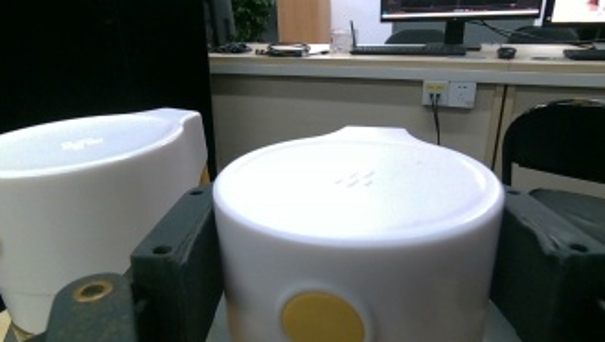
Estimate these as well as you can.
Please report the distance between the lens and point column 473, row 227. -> About 7.0 centimetres from the camera.
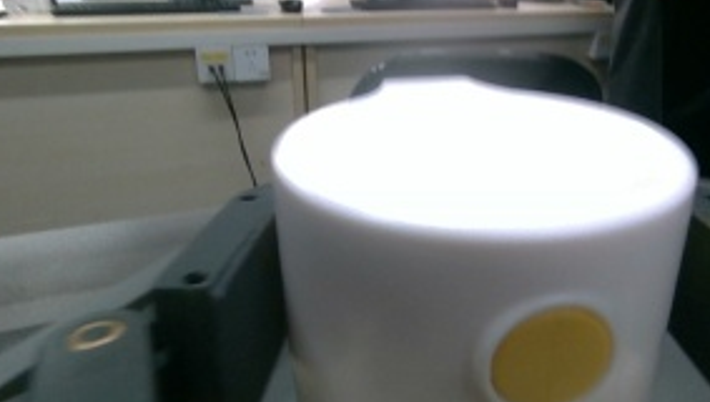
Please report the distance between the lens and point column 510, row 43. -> About 159.8 centimetres from the camera.
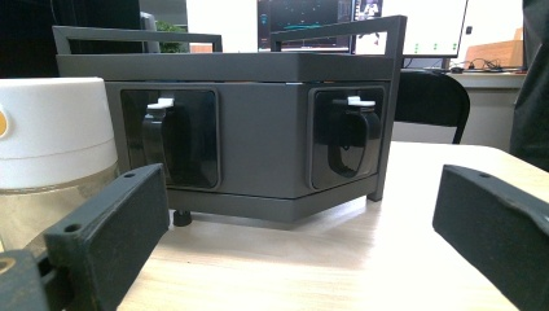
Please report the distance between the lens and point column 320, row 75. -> About 19.1 centimetres from the camera.
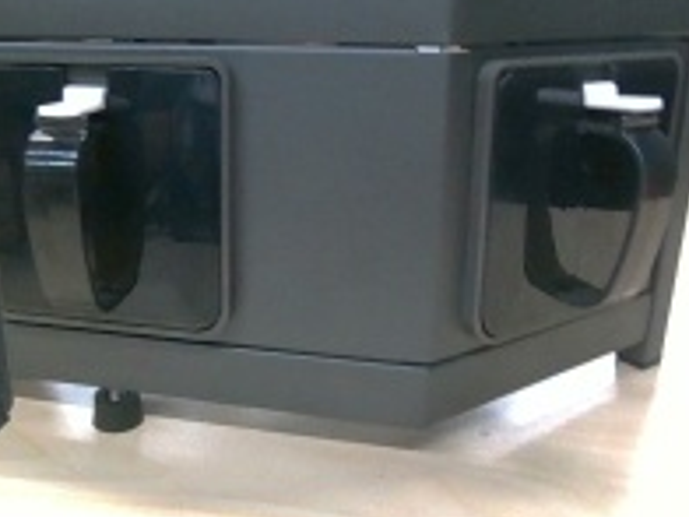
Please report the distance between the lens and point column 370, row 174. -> About 19.1 centimetres from the camera.
